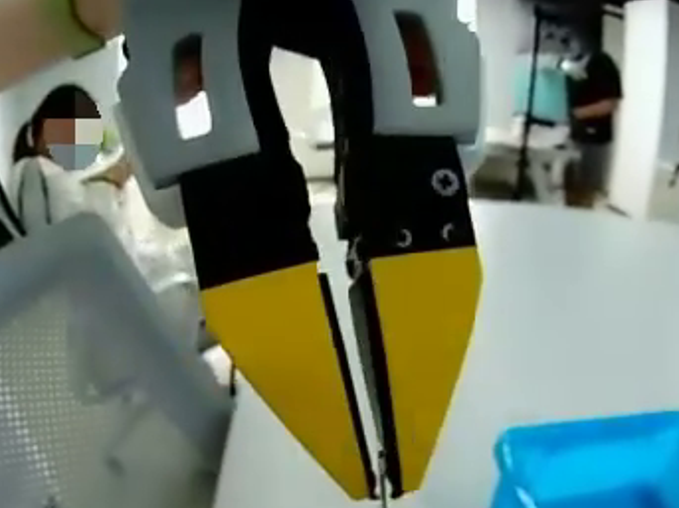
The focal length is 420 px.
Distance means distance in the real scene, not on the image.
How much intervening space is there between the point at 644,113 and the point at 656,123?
0.20 metres

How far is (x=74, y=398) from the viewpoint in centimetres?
18.1

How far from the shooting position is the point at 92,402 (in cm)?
18.8

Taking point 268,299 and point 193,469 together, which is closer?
point 268,299

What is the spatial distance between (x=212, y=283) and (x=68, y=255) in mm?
188

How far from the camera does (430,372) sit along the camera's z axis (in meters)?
0.07

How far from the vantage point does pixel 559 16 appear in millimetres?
1475

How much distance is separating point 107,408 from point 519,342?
30.3 cm

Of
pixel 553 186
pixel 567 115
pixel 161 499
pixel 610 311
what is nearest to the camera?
pixel 161 499

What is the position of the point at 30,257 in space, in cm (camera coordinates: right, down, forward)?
(-16.3, -0.9, 18.0)

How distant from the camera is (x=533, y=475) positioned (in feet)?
0.53

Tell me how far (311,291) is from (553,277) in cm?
44.5

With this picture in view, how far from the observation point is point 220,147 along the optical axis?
73mm

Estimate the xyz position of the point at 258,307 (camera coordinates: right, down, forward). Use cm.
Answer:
(-1.3, 0.8, 6.8)

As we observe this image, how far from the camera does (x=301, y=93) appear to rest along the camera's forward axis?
4.04 meters

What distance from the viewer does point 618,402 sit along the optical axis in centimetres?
24.0

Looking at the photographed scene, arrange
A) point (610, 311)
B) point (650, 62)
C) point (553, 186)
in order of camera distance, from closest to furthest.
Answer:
point (610, 311), point (553, 186), point (650, 62)

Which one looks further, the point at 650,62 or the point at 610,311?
the point at 650,62

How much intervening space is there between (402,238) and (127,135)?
0.185 feet

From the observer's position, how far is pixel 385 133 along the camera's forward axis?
0.243 feet

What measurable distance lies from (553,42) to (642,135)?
7.422 feet

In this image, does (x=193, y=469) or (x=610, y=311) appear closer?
(x=193, y=469)

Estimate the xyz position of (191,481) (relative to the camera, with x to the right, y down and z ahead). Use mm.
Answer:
(-90, 126, 207)
